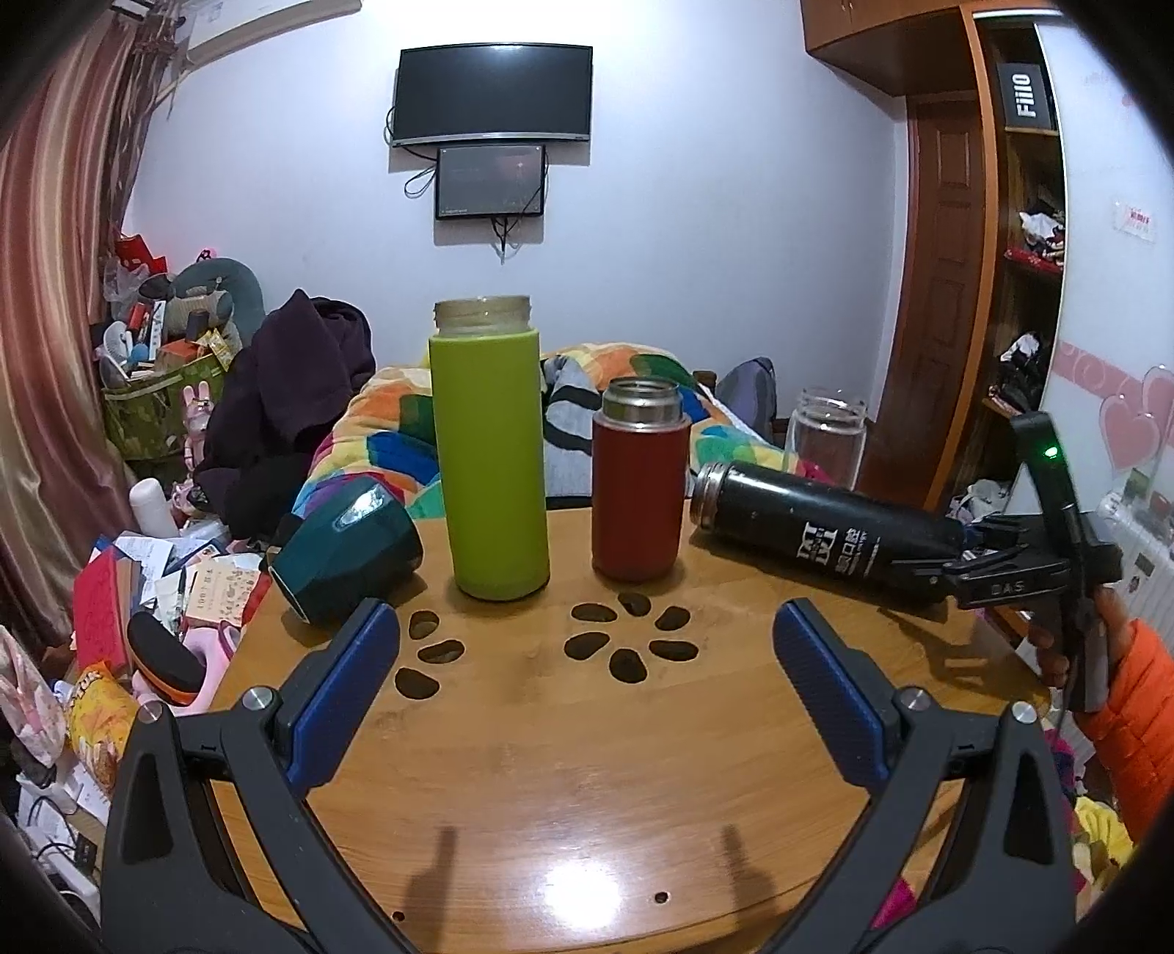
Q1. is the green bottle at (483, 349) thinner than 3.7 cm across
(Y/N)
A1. N

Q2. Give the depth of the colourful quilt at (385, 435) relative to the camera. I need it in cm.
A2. approx. 71.9 cm

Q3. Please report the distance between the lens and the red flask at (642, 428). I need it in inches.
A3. approx. 9.9 in

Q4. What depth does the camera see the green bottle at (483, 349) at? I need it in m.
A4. approx. 0.213 m

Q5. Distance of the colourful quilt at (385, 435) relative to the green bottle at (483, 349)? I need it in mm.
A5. approx. 585 mm

